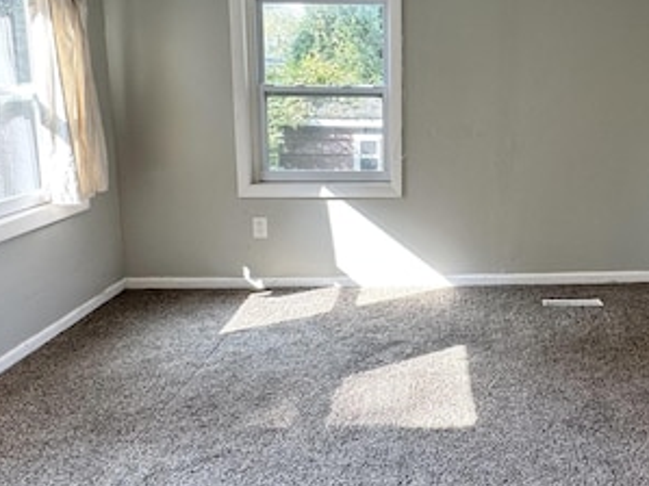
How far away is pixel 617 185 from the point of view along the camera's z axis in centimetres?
309

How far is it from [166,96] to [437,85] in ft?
5.24

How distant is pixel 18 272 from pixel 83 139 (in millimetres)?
681

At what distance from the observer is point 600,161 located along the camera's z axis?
10.1 ft

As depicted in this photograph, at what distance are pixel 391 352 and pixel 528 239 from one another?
47.7 inches

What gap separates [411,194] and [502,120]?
720mm

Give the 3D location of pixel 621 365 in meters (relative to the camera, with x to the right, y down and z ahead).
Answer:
(1.37, 0.57, 2.40)

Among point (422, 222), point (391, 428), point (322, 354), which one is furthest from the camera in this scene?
point (422, 222)

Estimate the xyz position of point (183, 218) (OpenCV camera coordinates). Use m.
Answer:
(-0.80, -0.19, 3.67)

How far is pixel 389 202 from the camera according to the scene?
11.1 ft

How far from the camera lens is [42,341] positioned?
3.17 meters

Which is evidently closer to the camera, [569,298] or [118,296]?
[569,298]

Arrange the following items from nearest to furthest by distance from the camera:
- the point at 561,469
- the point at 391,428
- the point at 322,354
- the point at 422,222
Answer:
the point at 561,469 → the point at 391,428 → the point at 322,354 → the point at 422,222

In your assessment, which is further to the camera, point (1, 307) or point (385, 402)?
point (1, 307)

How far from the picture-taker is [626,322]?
2.78 meters

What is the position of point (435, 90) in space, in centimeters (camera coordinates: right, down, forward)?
(66, -91, 313)

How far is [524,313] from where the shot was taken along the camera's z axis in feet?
9.80

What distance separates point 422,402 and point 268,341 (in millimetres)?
946

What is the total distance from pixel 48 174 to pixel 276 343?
4.64ft

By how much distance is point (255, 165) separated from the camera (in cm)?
352

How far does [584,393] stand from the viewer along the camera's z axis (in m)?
2.23

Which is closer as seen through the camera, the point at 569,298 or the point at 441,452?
the point at 441,452

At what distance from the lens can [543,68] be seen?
2972mm
